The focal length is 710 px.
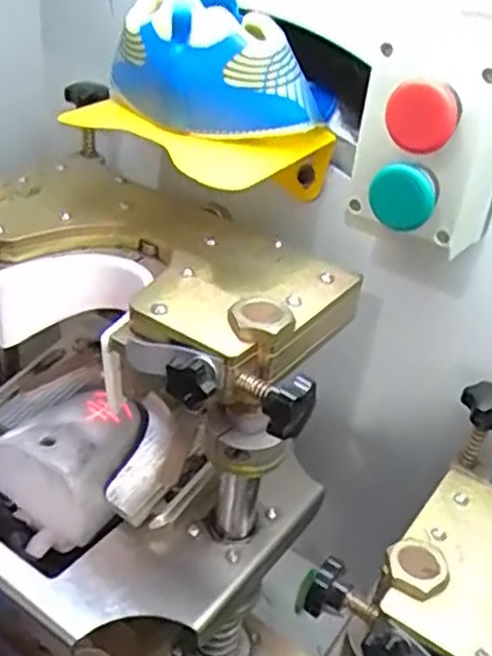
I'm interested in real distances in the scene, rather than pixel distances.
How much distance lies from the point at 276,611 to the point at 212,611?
24.3 centimetres

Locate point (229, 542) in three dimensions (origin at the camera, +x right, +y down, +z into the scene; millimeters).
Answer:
(-11, 151, 491)

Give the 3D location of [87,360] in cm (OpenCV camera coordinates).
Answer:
(-12.9, 2.6, 57.5)

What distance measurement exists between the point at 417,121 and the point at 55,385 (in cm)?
34.3

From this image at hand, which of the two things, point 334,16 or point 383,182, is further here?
point 334,16

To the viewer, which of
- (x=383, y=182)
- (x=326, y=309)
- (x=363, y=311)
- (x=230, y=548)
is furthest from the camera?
(x=363, y=311)

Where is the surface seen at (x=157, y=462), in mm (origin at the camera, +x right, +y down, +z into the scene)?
(-64, 97, 509)

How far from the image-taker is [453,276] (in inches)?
19.26

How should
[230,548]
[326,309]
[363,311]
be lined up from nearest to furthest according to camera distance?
[326,309]
[230,548]
[363,311]

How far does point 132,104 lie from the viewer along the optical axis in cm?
46.5

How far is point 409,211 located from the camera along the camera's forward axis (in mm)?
389

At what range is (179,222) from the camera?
524 millimetres

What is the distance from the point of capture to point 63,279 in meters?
0.488

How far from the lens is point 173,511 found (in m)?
0.483

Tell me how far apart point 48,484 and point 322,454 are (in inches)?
9.58

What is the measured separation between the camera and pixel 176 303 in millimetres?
419

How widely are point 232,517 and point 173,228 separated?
0.212m

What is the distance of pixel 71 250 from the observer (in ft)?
1.607

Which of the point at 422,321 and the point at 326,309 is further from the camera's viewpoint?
the point at 422,321

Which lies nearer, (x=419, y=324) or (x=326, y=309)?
(x=326, y=309)

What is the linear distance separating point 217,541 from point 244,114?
0.287 meters

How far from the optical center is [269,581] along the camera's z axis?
686 millimetres

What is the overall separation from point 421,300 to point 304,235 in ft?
0.332
